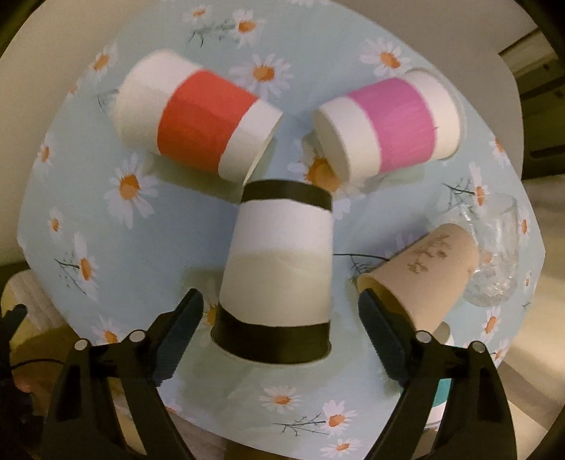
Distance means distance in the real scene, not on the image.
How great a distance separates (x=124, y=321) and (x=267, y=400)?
0.152 meters

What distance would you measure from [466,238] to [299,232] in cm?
12.7

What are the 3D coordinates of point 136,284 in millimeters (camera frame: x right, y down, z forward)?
(-123, 45, 153)

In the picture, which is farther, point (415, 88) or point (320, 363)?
point (320, 363)

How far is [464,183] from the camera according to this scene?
165 millimetres

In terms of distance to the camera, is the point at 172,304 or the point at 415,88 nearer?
the point at 415,88

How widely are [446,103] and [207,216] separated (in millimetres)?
183

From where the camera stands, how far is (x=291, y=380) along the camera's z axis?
16.2 cm

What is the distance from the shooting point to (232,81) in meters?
0.151

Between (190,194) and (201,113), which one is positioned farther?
(190,194)

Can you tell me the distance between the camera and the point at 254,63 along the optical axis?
0.496 ft

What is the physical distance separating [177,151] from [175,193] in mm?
52

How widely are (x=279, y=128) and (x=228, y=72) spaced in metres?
0.073

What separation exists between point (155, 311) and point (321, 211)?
0.508 feet

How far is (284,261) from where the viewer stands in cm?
9.8

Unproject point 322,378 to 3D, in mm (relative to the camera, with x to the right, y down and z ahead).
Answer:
(36, 132, 164)

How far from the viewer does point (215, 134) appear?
100 millimetres

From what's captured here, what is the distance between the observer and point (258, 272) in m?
0.099

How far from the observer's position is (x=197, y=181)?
153 millimetres

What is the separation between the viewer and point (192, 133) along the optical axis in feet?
0.326

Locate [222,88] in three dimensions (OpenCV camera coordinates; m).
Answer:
(-0.032, -0.076, 0.097)
